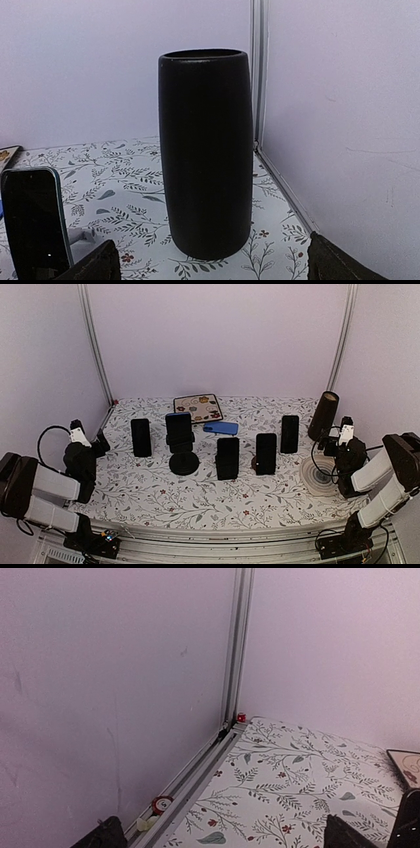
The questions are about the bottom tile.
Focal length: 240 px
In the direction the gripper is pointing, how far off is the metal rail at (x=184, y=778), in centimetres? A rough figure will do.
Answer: 26 cm
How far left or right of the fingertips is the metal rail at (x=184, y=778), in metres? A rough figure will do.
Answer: 0.07 m to the left
